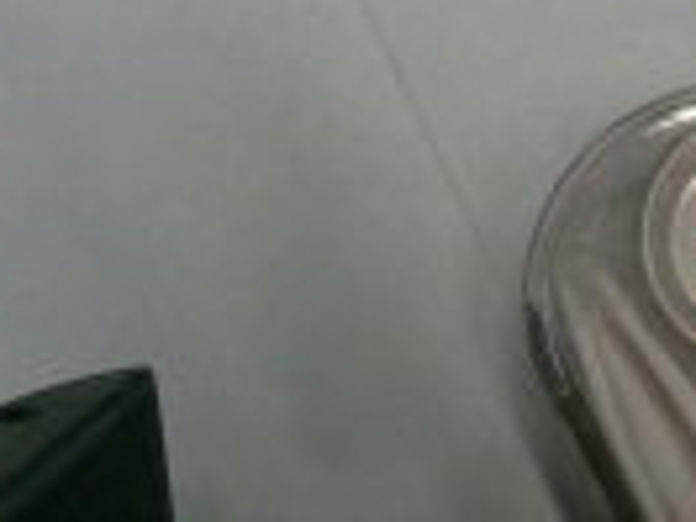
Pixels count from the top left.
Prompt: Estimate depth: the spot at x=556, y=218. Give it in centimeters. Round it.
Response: 11 cm.

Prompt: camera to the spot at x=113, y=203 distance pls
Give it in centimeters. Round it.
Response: 14 cm.

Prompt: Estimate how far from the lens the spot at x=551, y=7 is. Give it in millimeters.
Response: 130 mm.

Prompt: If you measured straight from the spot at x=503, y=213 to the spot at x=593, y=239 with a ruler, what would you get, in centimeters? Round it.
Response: 2 cm.

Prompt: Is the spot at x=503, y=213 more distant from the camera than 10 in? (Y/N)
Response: N.

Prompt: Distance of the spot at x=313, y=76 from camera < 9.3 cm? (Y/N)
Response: N.

